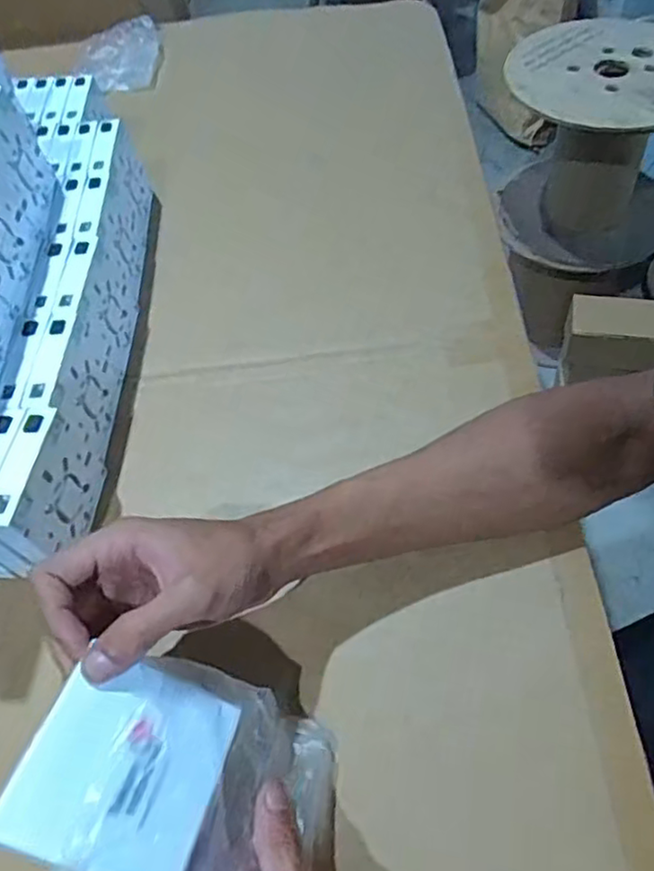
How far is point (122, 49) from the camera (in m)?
0.800
